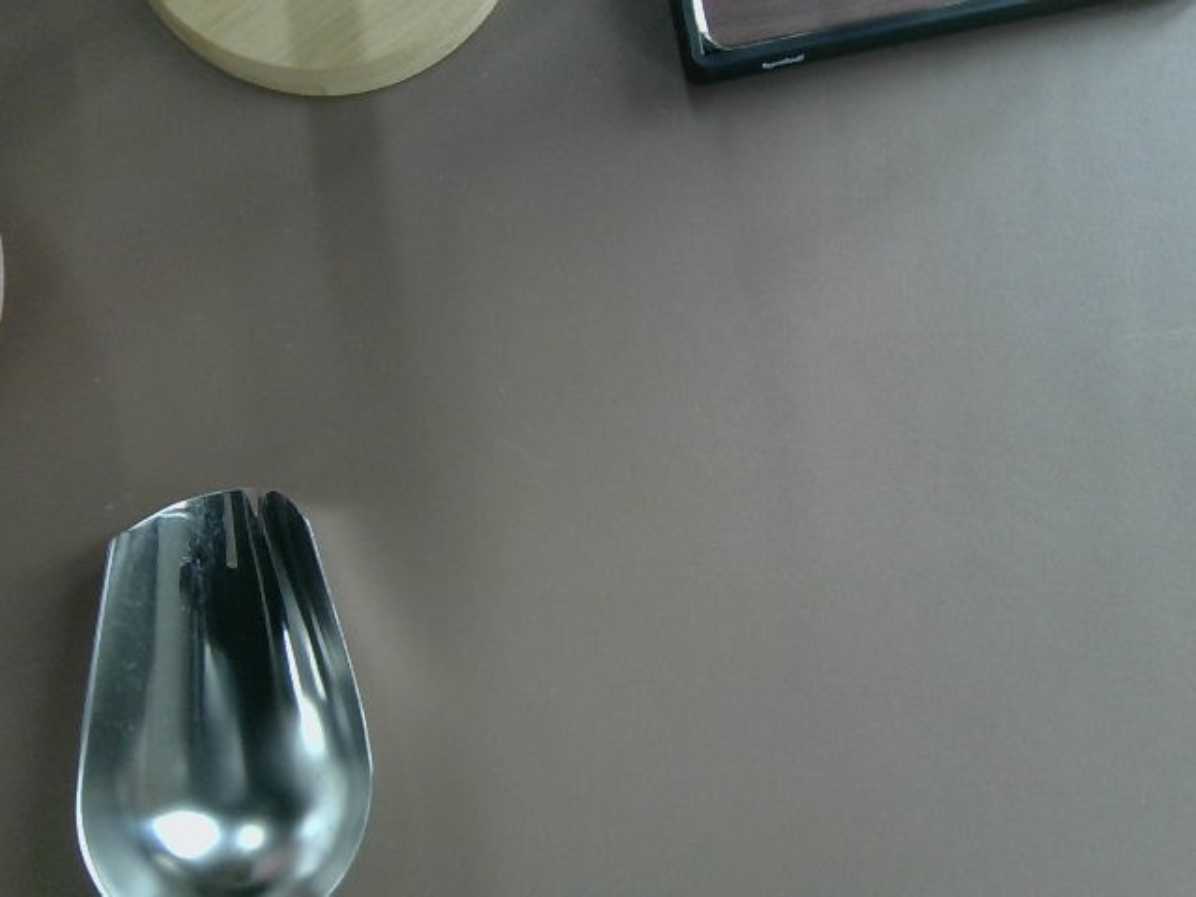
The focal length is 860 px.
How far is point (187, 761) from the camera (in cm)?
29.4
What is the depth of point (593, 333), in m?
0.320
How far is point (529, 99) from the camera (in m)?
0.319
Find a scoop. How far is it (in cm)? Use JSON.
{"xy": [227, 770], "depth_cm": 29.6}
